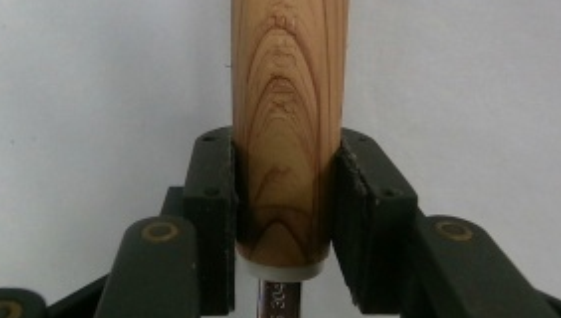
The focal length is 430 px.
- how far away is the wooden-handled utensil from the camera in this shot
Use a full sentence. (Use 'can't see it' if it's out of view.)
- The range from the camera to the wooden-handled utensil is 8.1cm.
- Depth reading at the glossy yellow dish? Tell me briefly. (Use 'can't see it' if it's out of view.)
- can't see it
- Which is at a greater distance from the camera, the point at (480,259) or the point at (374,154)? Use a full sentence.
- Depth comparison of the point at (480,259) and the point at (374,154): the farther is the point at (374,154).
